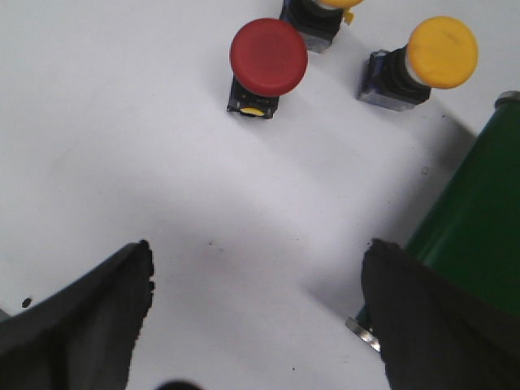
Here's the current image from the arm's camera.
Question: Tell me the distance from the camera to the yellow cap at [441, 49]. [millimetres] Number only.
Answer: 207

Question: How far should the jaws open to grab the red button in millimetres? Number only.
Answer: 38

Question: How broad is the yellow cap at [441, 49] in millimetres? Number only.
Answer: 37

Question: the depth at the red button in millimetres? Number only.
Answer: 194

